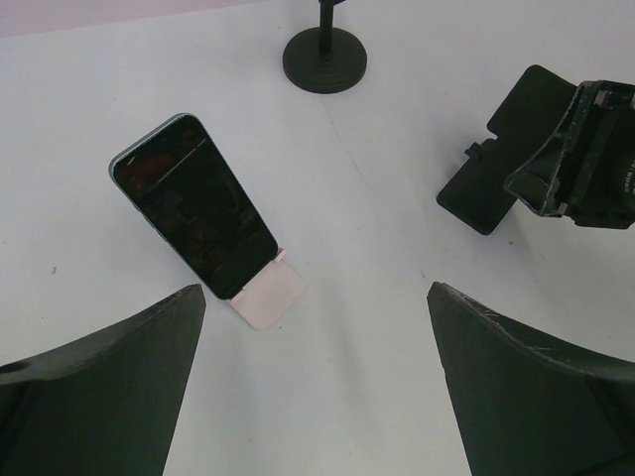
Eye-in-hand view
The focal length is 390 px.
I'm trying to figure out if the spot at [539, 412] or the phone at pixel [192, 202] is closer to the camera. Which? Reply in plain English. In the depth comparison of the spot at [539, 412] and the phone at pixel [192, 202], the closer one is the spot at [539, 412].
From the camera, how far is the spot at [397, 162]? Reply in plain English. The spot at [397, 162] lies at roughly 45.5 centimeters from the camera.
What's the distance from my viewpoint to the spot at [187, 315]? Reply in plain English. The photo places the spot at [187, 315] at a depth of 13.1 centimeters.
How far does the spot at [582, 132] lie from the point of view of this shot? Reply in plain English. The distance between the lens and the spot at [582, 132] is 27.0 centimeters.
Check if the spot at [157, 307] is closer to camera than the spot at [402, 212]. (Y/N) Y
